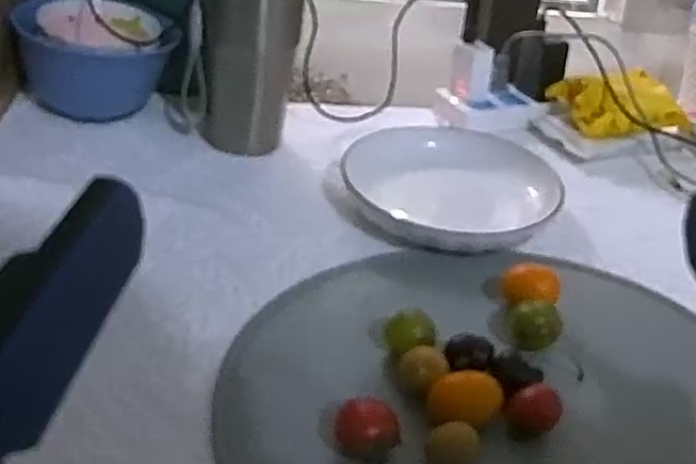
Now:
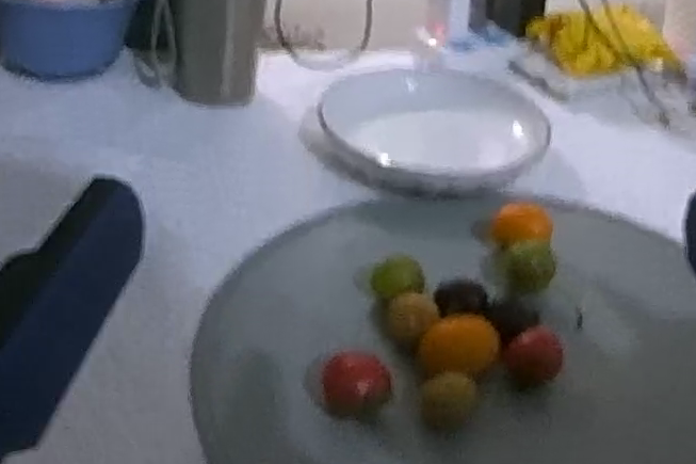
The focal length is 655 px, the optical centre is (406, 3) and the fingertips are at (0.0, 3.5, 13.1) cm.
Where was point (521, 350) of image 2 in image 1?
[523, 403]
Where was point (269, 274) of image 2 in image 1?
[288, 322]
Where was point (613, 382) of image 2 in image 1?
[607, 436]
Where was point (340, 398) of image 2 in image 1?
[351, 441]
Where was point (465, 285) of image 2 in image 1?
[473, 340]
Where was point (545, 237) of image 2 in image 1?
[552, 296]
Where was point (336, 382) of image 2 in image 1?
[348, 426]
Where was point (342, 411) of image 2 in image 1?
[353, 453]
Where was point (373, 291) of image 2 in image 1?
[386, 343]
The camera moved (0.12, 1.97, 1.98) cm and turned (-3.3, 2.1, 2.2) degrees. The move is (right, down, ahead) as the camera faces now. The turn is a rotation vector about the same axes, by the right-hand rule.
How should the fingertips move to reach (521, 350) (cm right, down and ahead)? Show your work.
Same point in image 1: (523, 403)
Lens distortion: too large to triangulate
Depth ~ 26.7 cm
Right of the camera ~ 5.3 cm
Down from the camera ~ 15.9 cm
Offset = (right, down, depth) - fingertips = (5.3, 15.9, 26.7) - (0.0, 3.5, 13.1) = (5.3, 12.4, 13.6) cm
Would closing now pinch that exact spot? no
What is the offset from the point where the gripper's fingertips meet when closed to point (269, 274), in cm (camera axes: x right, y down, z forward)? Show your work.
Same point in image 1: (288, 322)
Lens distortion: too large to triangulate
Depth ~ 33.2 cm
Right of the camera ~ -7.5 cm
Down from the camera ~ 14.9 cm
Offset = (right, down, depth) - fingertips = (-7.5, 14.9, 33.2) - (0.0, 3.5, 13.1) = (-7.5, 11.4, 20.1) cm
Would closing now pinch that exact spot? no
